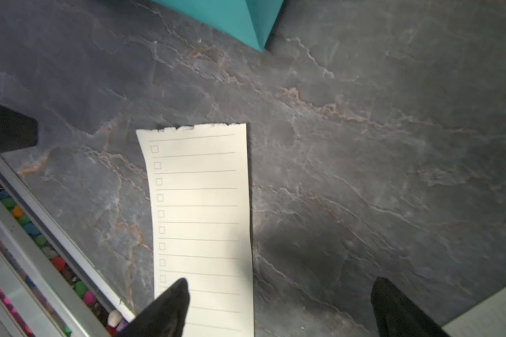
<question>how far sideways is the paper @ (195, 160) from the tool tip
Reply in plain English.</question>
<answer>Measured left/right from the fingertips, the paper @ (195, 160) sits 0.056 m left.</answer>
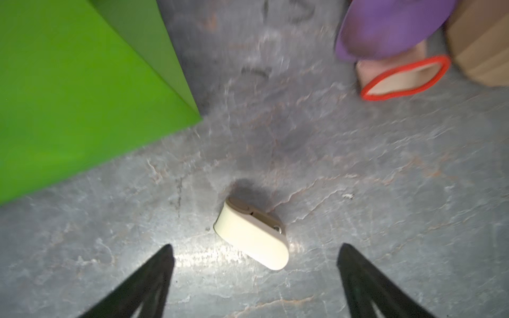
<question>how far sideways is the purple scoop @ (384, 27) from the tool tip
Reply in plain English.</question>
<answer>Measured left/right from the fingertips, the purple scoop @ (384, 27) sits 0.114 m right.</answer>
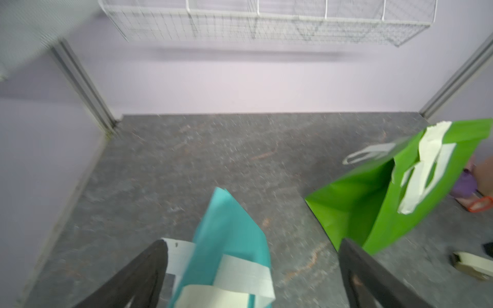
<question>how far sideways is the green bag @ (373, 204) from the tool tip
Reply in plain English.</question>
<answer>Measured left/right from the fingertips, the green bag @ (373, 204) sits 0.197 m right.</answer>
